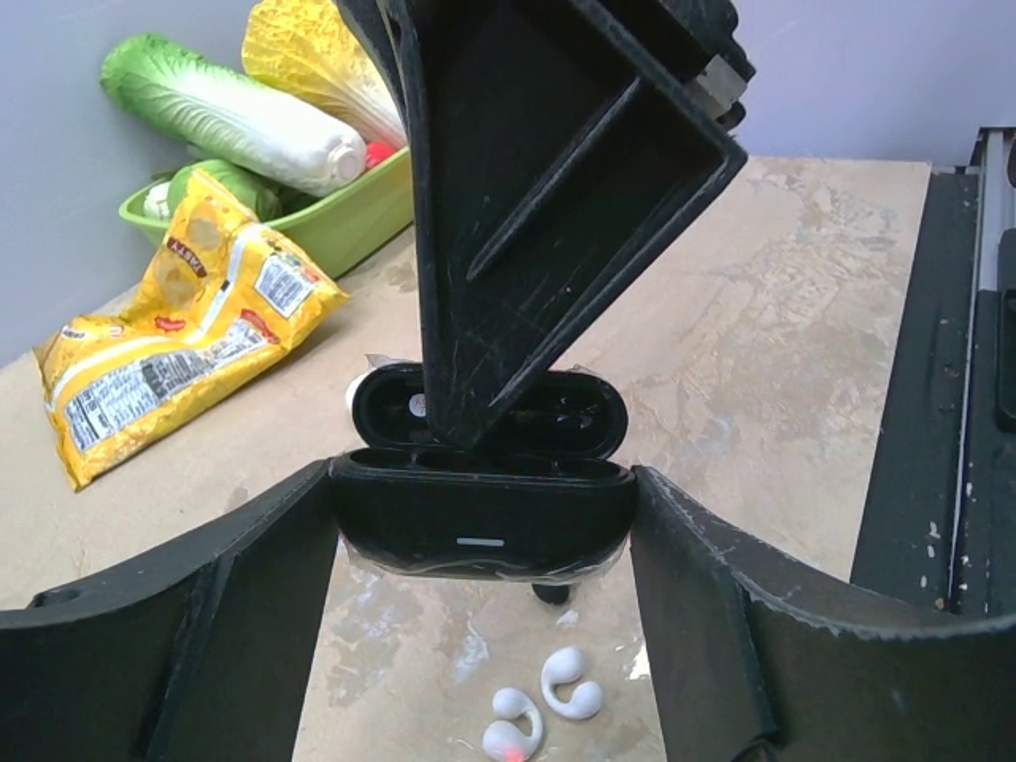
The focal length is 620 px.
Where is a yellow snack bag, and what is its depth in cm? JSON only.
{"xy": [175, 342], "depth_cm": 48.8}
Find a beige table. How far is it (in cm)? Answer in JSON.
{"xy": [762, 316], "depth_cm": 42.4}
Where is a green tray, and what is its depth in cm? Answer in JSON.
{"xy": [342, 223], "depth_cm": 53.9}
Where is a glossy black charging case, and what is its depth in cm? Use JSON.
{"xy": [477, 548], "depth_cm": 13.0}
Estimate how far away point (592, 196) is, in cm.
12.0
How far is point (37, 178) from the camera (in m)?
0.569
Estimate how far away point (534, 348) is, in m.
0.127
